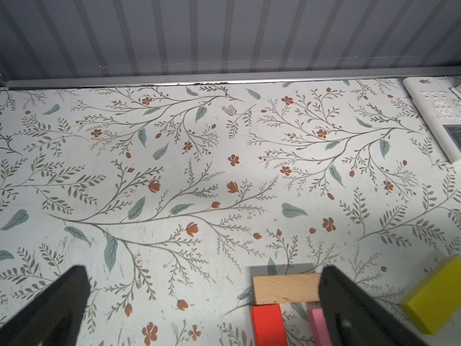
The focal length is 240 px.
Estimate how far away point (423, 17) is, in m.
0.407
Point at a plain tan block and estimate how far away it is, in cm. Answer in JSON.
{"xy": [276, 289], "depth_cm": 25.6}
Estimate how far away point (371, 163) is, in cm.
35.2
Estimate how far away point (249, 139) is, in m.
0.372
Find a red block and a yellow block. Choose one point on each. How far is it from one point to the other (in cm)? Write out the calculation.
Red block: at (268, 324), depth: about 24.0 cm
Yellow block: at (449, 285), depth: about 26.0 cm
Gap across the image: about 20.0 cm
Depth gap = 26.0 - 24.0 = 2.0 cm
Total distance = sqrt(gap across the image^2 + depth gap^2) = sqrt(20.0^2 + 2.0^2) = 20.1 cm
